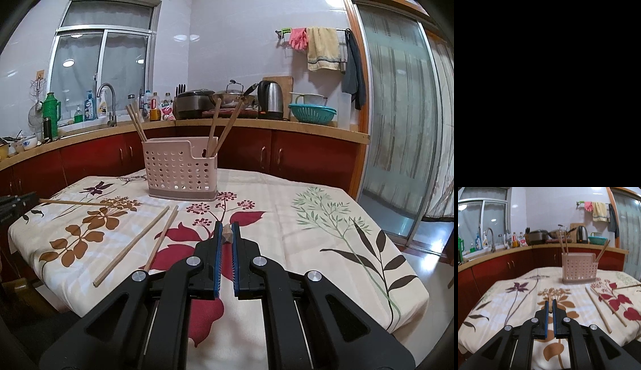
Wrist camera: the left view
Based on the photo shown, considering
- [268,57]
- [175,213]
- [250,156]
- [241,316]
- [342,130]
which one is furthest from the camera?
[268,57]

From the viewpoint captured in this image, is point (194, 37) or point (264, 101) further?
point (194, 37)

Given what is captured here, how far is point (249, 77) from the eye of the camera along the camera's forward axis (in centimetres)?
126.5

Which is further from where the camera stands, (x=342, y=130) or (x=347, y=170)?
(x=347, y=170)

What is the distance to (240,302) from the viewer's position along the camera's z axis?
17.3 centimetres

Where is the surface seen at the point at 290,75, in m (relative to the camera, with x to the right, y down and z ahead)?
(0.466, -0.801, 1.058)

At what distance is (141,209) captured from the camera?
14.61 inches

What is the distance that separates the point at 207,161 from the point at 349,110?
873mm

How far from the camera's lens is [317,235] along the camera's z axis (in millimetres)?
286

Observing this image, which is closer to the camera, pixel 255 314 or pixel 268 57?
pixel 255 314

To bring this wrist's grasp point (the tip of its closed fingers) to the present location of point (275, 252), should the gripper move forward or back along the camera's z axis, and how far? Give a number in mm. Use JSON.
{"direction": "forward", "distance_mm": 124}

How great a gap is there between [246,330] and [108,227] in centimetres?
31.5

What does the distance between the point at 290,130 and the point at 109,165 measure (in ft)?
3.108

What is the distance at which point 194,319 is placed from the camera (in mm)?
147

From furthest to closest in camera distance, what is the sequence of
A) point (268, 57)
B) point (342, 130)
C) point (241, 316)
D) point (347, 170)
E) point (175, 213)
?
point (268, 57) > point (347, 170) > point (342, 130) > point (175, 213) > point (241, 316)

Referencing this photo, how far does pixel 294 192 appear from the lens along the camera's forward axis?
1.535ft

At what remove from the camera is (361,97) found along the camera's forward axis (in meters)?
0.723

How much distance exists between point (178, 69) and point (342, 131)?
1.765 m

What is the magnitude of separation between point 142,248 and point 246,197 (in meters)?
0.277

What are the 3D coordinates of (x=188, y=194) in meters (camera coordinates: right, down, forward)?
(-0.094, 0.025, 0.417)

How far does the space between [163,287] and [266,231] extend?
272 millimetres

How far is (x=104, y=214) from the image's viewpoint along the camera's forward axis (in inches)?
13.18

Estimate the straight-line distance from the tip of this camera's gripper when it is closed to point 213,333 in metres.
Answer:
0.120

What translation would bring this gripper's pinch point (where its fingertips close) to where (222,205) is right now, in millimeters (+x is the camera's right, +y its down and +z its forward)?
(-14, 15, 269)

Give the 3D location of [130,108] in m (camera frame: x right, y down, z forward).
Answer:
(-0.234, -0.179, 0.344)

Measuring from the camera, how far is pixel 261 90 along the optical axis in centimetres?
83.0

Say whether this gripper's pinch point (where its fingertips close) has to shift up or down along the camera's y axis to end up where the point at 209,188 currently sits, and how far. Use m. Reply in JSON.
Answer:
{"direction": "up", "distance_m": 0.026}
